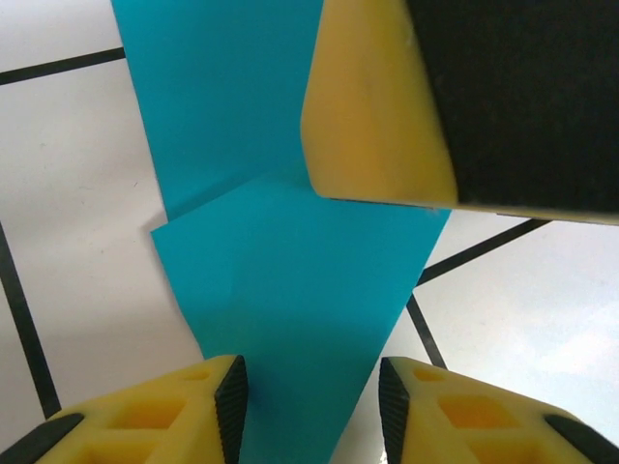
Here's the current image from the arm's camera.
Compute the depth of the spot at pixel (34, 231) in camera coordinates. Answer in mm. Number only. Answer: 101
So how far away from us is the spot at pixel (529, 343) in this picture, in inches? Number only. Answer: 4.9
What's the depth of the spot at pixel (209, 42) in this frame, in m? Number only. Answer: 0.124
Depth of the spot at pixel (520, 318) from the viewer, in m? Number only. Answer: 0.126
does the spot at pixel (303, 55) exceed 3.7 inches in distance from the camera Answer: Yes
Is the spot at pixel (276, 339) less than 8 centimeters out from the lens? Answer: No
